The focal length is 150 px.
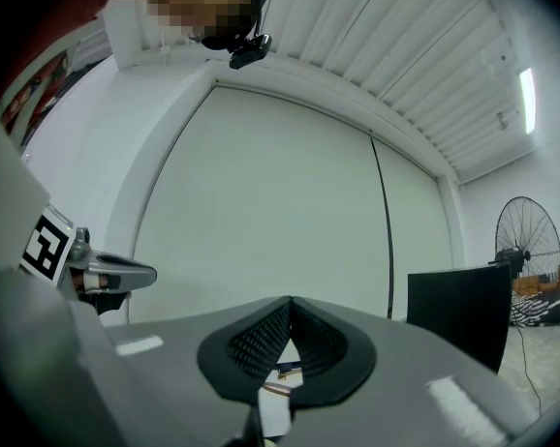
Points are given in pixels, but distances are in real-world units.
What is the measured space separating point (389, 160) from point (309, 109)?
3.420 feet

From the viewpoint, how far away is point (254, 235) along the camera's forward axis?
78.4 cm

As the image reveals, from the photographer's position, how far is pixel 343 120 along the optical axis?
4.163 feet

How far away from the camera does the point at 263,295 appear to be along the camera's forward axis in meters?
0.712

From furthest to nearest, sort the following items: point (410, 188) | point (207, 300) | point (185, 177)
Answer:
point (410, 188) → point (185, 177) → point (207, 300)

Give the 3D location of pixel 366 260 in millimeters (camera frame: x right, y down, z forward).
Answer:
(610, 263, 914)

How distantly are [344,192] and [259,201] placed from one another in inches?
24.89

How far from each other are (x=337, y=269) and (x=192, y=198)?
951 mm

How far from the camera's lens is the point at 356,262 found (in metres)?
0.889

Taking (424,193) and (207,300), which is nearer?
(207,300)

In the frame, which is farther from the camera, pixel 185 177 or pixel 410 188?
pixel 410 188

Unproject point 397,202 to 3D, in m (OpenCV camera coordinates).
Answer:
(1.138, -0.213, 1.168)

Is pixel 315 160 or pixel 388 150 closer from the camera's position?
pixel 315 160

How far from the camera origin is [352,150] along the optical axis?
1181 millimetres

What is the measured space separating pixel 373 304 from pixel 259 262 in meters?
0.863

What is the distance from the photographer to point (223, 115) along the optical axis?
0.952m

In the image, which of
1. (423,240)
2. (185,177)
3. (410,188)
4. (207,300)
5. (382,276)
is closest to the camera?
(207,300)

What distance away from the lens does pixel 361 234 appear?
958 millimetres

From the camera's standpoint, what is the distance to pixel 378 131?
1335mm

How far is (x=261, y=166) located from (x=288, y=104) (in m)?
0.816

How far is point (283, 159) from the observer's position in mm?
961

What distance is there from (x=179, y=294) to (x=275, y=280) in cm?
50.1

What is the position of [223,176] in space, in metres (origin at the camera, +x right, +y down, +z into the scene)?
(-0.337, -0.278, 0.829)
